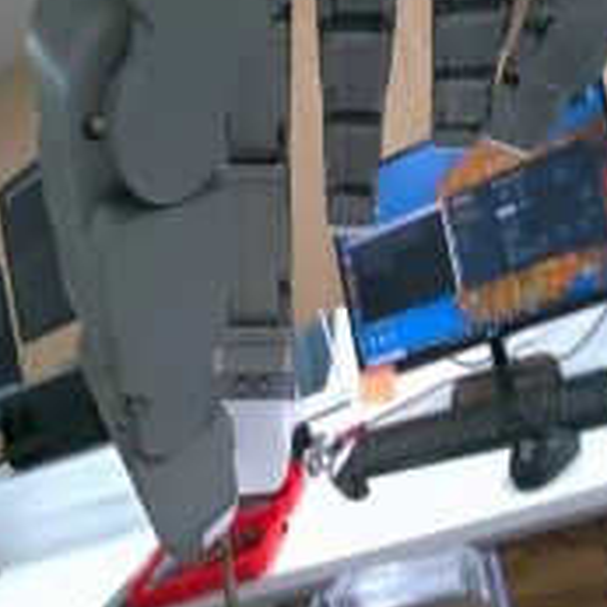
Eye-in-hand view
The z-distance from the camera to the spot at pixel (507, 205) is 890 mm.
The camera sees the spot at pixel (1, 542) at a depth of 1099 mm.
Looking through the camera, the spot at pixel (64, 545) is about 1053 mm away.
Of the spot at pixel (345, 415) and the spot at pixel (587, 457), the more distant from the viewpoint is the spot at pixel (345, 415).
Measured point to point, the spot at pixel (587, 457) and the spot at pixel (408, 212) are 506 mm apart.
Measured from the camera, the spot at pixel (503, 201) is 892 mm away.
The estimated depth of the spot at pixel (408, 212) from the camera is 970 mm.
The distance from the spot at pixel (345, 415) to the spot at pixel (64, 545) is 658 mm.
